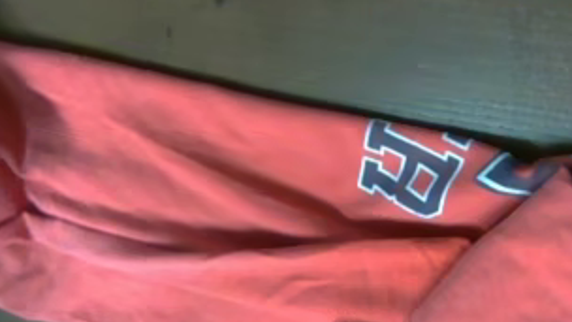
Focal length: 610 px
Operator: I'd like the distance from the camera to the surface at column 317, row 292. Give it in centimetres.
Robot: 30.3
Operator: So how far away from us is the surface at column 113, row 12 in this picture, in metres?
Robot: 0.369
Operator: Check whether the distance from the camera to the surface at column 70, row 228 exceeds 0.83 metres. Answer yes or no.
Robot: no
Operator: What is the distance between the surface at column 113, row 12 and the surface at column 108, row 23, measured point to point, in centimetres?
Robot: 0.9
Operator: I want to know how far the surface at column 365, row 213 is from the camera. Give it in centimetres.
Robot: 29.5
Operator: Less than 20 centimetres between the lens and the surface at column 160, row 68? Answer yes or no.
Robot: no
